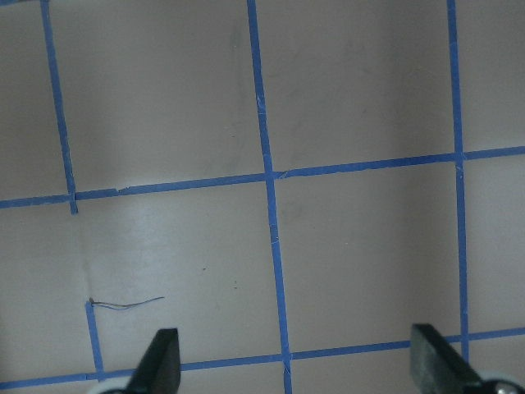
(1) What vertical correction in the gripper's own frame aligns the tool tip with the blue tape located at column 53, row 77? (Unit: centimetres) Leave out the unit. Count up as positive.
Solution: 17
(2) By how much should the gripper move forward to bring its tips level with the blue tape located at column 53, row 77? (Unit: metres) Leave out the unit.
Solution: 0.31
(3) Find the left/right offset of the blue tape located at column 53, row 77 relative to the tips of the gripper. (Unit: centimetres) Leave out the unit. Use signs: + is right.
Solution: -27
